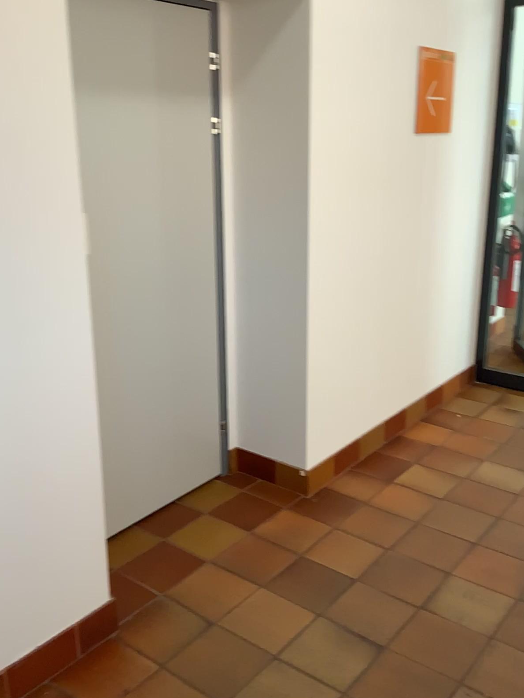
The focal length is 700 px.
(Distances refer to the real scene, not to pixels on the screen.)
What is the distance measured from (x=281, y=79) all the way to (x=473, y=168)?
1.91 m

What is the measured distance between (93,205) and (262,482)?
150cm

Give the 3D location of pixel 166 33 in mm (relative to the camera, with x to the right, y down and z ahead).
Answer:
(-369, -1213, 2654)

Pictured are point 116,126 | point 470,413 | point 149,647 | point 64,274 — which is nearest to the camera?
point 64,274

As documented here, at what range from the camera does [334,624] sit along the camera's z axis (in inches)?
92.9

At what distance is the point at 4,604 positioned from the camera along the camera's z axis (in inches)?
79.9

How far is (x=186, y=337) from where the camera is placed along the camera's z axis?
308 cm

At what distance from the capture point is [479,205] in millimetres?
4342

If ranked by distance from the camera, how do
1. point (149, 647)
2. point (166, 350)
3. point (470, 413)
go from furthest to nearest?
1. point (470, 413)
2. point (166, 350)
3. point (149, 647)

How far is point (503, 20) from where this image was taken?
407cm

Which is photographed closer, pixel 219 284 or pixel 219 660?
pixel 219 660

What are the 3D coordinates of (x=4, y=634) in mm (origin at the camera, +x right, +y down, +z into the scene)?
(-739, 818, 2053)

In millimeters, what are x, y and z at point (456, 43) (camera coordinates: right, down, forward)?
(1073, -1682, 3783)

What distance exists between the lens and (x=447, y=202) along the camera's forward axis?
403 cm

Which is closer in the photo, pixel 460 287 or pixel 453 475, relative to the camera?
pixel 453 475

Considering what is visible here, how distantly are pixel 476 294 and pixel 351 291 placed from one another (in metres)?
1.59

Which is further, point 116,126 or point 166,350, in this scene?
point 166,350

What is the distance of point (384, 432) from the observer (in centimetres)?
378

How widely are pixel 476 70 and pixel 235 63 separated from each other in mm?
1864

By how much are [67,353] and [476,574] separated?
1682 mm

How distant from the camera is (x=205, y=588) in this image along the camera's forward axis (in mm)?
2553

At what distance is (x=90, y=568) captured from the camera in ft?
7.47

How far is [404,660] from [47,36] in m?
2.07
